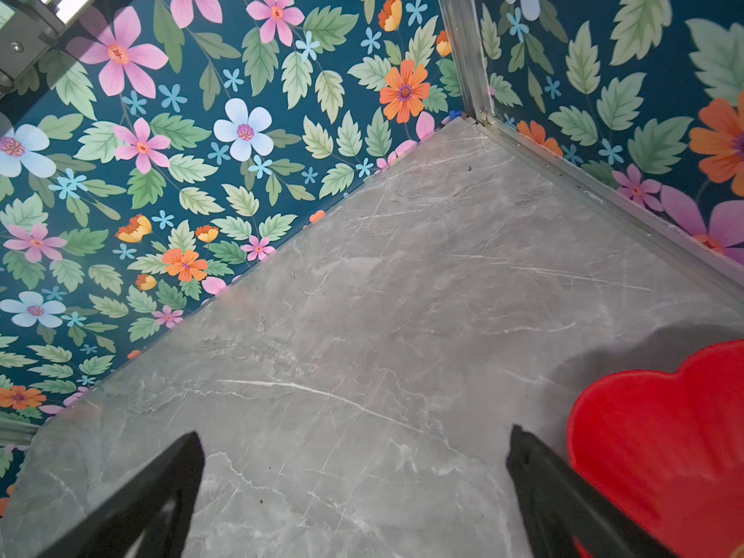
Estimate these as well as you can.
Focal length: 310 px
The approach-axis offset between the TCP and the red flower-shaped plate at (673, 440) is 8 cm.
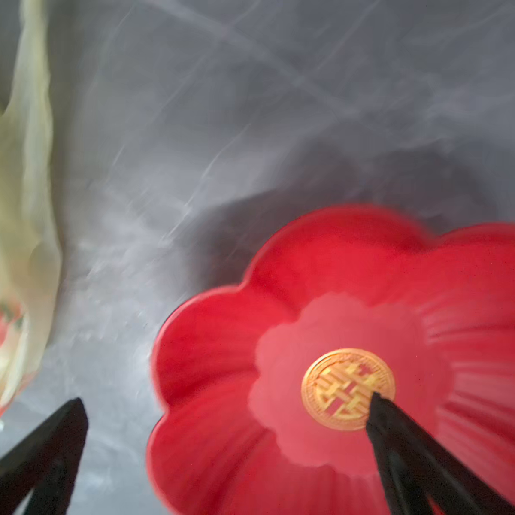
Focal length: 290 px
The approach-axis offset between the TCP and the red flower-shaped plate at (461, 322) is 7 cm.
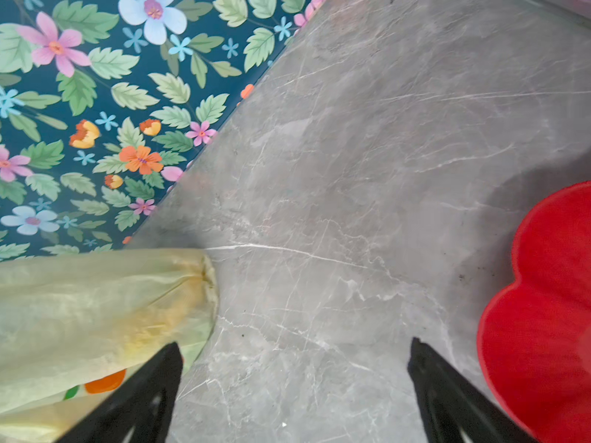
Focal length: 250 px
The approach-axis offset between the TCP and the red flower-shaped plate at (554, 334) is 6 cm.
